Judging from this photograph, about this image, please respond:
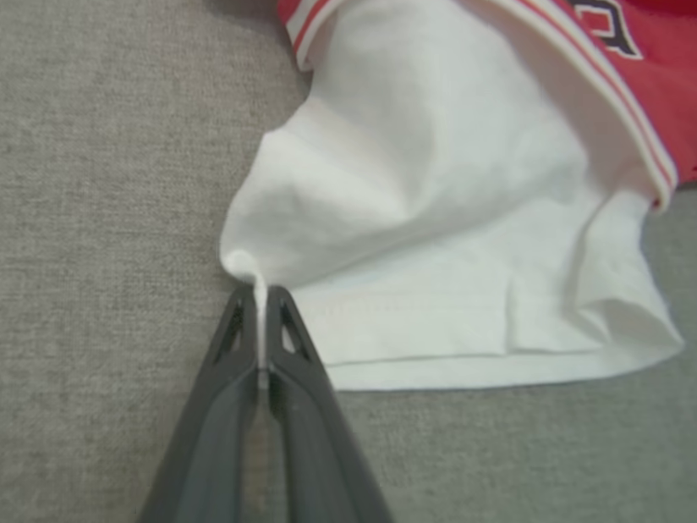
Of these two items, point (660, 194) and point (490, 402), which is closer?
point (490, 402)

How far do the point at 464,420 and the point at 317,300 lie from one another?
4.3 centimetres

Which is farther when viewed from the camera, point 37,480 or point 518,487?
point 518,487

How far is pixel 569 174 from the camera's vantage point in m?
0.124

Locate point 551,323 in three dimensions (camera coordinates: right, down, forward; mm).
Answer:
(50, 15, 117)

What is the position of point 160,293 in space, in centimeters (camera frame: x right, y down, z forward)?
(-4.1, 0.7, 8.8)

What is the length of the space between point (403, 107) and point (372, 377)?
0.197 ft

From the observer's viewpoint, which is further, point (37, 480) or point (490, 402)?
point (490, 402)

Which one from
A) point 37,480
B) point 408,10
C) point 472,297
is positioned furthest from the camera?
point 472,297

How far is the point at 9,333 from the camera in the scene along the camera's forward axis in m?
0.074

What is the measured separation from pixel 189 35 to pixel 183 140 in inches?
1.74

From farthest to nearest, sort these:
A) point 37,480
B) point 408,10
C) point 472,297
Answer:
1. point 472,297
2. point 408,10
3. point 37,480

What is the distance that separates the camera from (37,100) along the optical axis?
9.6 cm

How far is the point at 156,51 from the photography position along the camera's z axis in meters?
0.116

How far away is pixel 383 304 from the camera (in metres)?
0.105

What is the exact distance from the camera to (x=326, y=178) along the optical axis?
0.089 m

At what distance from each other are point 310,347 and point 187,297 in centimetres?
3.1

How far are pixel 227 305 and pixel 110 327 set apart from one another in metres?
0.025

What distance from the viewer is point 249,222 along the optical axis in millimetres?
90

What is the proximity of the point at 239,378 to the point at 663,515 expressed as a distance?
11.0 centimetres

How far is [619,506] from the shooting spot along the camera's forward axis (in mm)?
110

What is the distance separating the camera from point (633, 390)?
125 mm

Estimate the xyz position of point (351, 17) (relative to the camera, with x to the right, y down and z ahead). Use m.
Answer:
(0.001, -0.058, 0.098)
